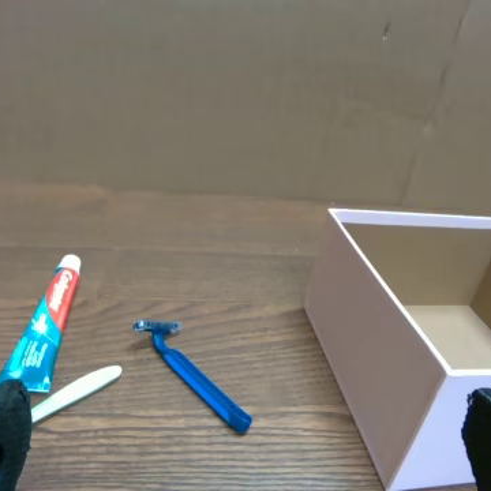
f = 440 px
<question>Does the toothbrush lie on the left-hand or right-hand side of the gripper?
Options: left | right</question>
<answer>left</answer>
<question>Could you work out how far sideways the hand needs to shift to line up with the blue razor?
Options: right 0.040 m | left 0.040 m</question>
<answer>left 0.040 m</answer>
<question>Tell me how far into the scene the blue razor sits, measured from the camera.
Options: 0.092 m | 0.316 m | 0.588 m | 0.170 m</question>
<answer>0.316 m</answer>
<question>Need the left-right offset of the toothpaste tube wrt the fingertips.
Options: left 0.148 m | right 0.148 m</question>
<answer>left 0.148 m</answer>
